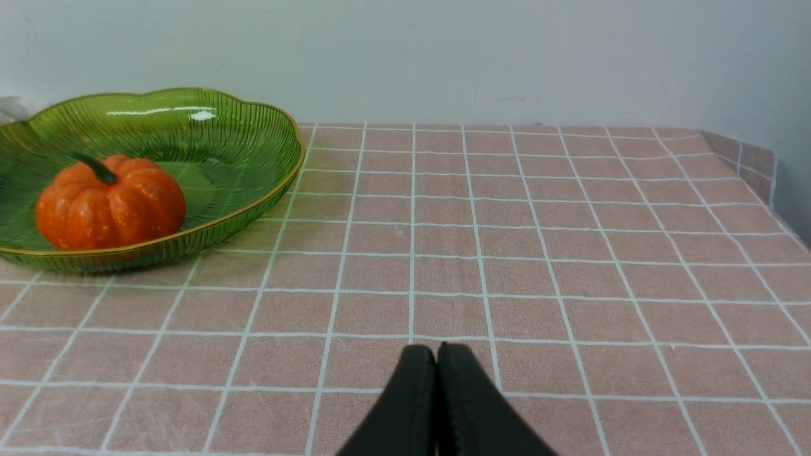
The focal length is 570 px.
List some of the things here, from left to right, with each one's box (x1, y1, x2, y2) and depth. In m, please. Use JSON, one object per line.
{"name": "green glass bowl", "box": [0, 88, 304, 273], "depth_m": 0.481}
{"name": "orange pumpkin", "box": [35, 152, 186, 251], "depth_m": 0.342}

